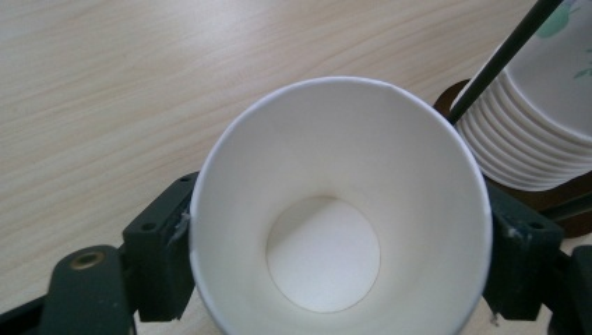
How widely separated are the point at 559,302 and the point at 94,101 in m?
0.218

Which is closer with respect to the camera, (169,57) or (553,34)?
(553,34)

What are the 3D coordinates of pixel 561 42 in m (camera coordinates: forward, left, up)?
(0.112, -0.100, 0.046)

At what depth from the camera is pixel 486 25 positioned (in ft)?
0.797

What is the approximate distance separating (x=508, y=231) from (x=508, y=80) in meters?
0.096

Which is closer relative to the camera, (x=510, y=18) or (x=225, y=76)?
(x=225, y=76)

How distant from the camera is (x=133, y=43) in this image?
0.658ft

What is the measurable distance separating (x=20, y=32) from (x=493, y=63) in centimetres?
27.7

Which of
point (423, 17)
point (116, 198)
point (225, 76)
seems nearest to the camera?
point (116, 198)

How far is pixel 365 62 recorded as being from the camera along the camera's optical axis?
209 millimetres

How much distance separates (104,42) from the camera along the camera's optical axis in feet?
0.653

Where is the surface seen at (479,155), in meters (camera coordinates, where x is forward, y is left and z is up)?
(0.157, -0.097, 0.006)

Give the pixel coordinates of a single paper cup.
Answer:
(341, 210)

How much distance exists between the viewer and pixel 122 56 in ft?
0.638

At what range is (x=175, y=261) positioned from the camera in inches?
2.65

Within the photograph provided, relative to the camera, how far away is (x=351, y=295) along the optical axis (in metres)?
0.125

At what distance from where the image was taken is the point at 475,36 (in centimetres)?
23.5

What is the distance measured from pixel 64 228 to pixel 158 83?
0.096 metres
